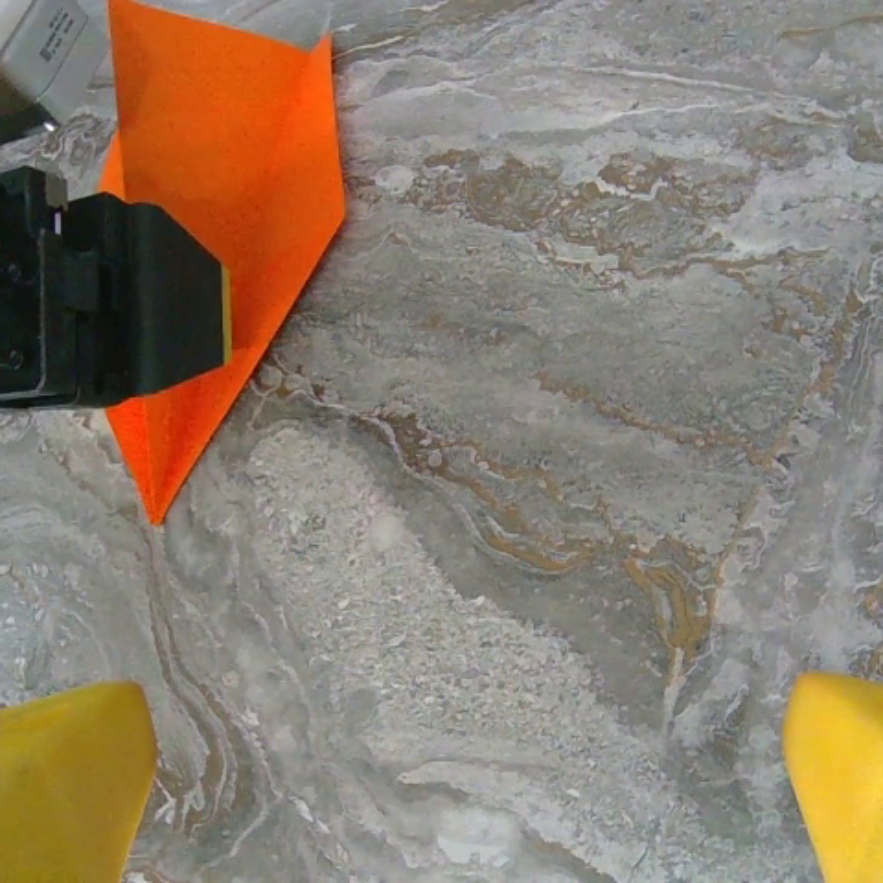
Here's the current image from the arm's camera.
The gripper is lined up with the orange paper at pixel (225, 138) once it moves 94 mm to the left and 60 mm up.
Counting only the direction the gripper points, the orange paper at pixel (225, 138) is ahead of the jaw tips by 238 mm.
